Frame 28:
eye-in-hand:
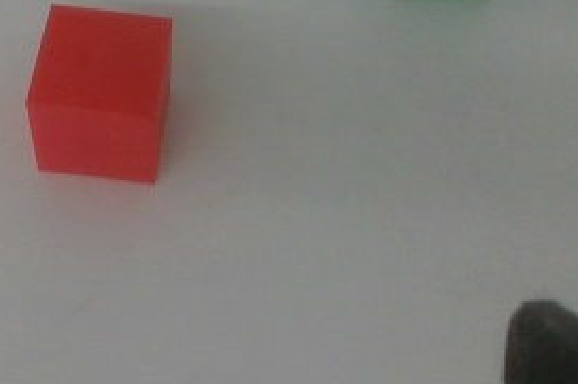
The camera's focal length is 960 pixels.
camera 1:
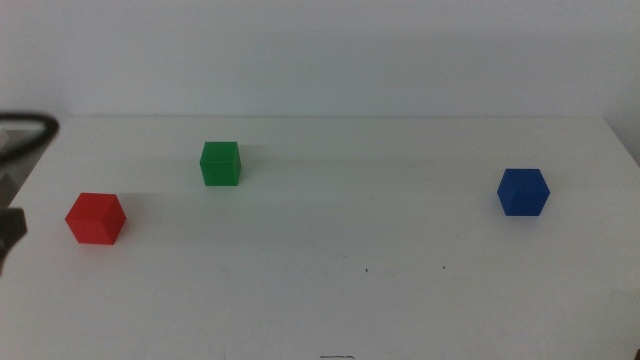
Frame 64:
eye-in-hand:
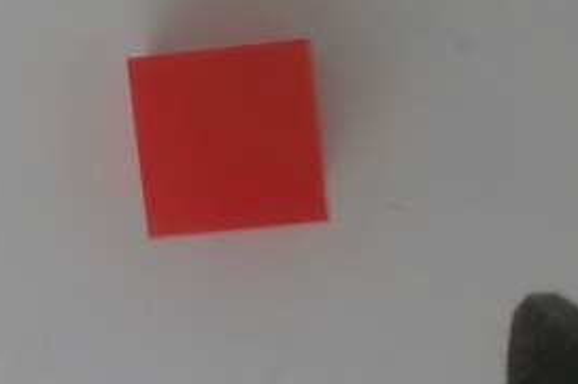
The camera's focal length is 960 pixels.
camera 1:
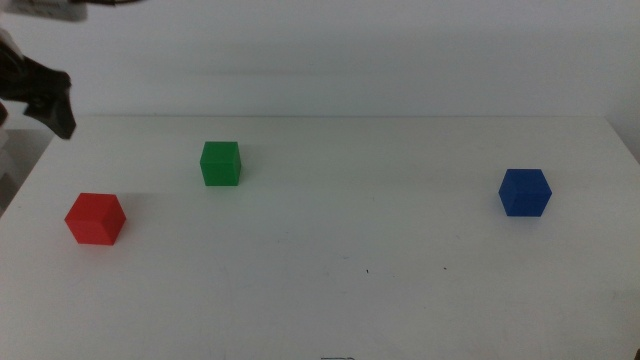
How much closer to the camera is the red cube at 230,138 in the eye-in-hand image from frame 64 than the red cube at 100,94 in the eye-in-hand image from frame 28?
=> 4.6 inches
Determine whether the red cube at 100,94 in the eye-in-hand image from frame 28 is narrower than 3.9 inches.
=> Yep
